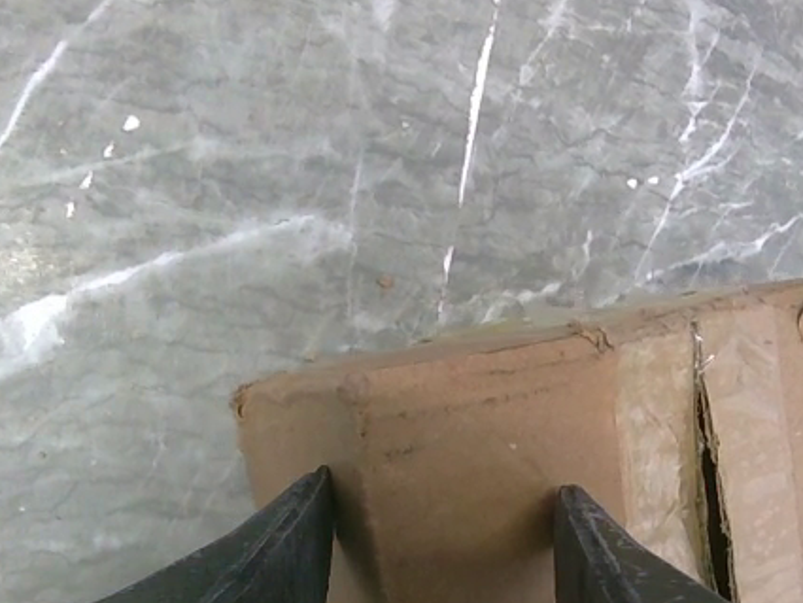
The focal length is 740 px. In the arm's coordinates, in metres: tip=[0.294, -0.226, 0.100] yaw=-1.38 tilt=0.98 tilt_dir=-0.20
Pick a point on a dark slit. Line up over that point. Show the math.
Dark slit: pixel (709, 499)
Where the gripper would land: (446, 497)
Offset right in the image ≈ 0.059 m
Offset up in the image ≈ -0.002 m
Image right, in the arm's axes = (cos(yaw), sin(yaw)) = (cos(-1.38), sin(-1.38)) = (0.190, -0.982)
Image up, in the arm's axes = (-sin(yaw), cos(yaw)) = (0.982, 0.190)
Move = offset right × image right + offset up × image up = 0.059 × (0.190, -0.982) + (-0.002) × (0.982, 0.190) = (0.009, -0.058) m
New position = tip + move = (0.294, -0.226) + (0.009, -0.058) = (0.303, -0.284) m
Distance to move = √(0.009² + (-0.058)²) = 0.059 m
Lined up to begin with (within 0.02 m)? 0.059 ≥ 0.02, so no
